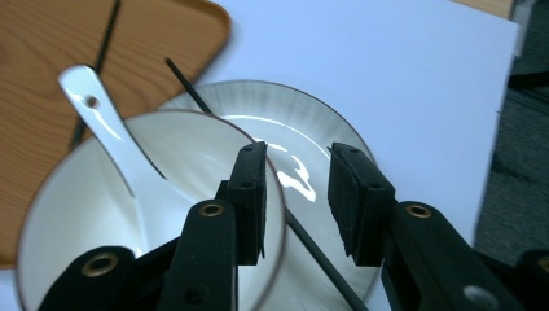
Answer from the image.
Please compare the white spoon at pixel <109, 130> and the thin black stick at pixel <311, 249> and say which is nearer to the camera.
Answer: The white spoon.
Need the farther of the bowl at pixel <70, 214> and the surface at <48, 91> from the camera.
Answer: The surface at <48, 91>.
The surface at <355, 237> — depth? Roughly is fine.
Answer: Approx. 8 cm.
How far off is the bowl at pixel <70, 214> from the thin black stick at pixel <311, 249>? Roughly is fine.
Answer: Approx. 13 cm.
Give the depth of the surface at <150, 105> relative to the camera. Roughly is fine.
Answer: Approx. 23 cm.
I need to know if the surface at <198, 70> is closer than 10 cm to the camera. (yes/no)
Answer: No.
